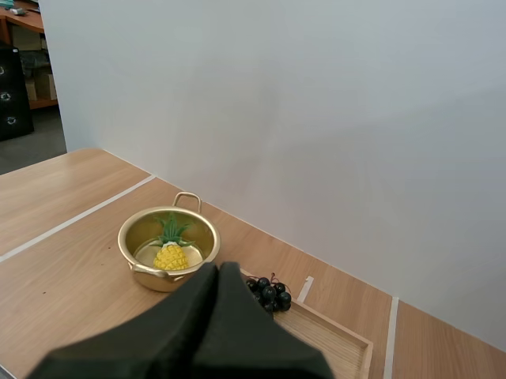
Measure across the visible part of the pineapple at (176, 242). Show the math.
Real size ~ 6.1 cm
Edge pixels: (158, 240), (191, 244)
Apparent size = sqrt((191 - 158)**2 + (244 - 240)**2) = 33 px
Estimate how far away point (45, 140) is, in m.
2.10
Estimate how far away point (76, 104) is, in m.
0.80
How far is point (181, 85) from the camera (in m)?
0.62
